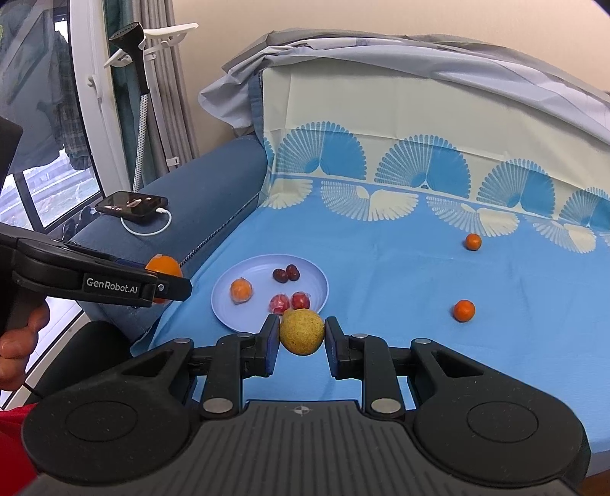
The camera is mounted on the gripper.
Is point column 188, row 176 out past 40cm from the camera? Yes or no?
yes
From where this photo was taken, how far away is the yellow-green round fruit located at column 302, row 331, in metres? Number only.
0.127
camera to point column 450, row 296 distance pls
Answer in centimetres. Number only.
45.8
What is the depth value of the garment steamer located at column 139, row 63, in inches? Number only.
25.9
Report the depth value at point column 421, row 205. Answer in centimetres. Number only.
71.4
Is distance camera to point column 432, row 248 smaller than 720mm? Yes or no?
yes
